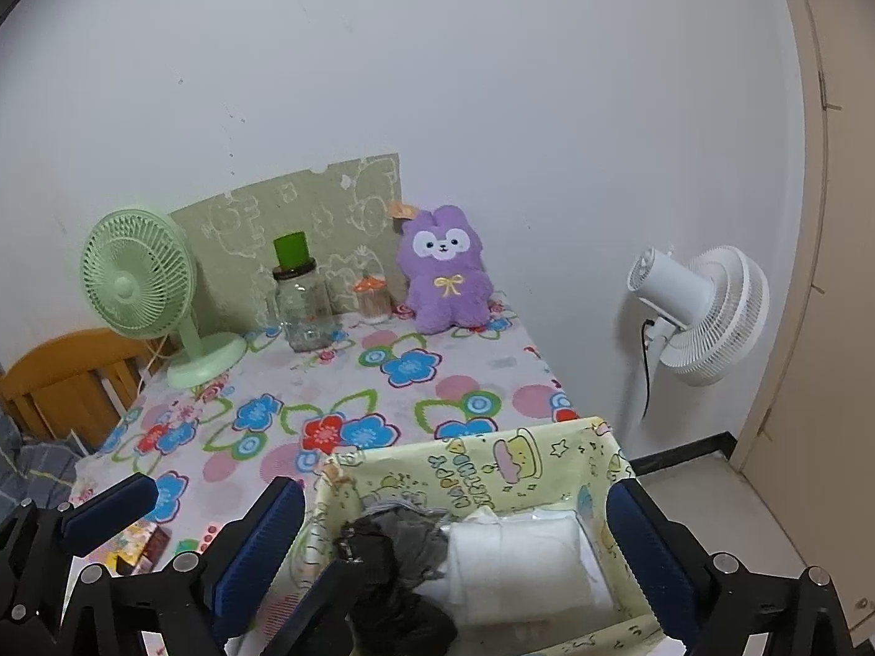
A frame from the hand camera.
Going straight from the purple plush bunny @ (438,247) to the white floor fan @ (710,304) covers 48.7 centimeters.
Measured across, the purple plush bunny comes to 11.9 centimeters.
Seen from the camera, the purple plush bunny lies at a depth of 57.1 centimeters.
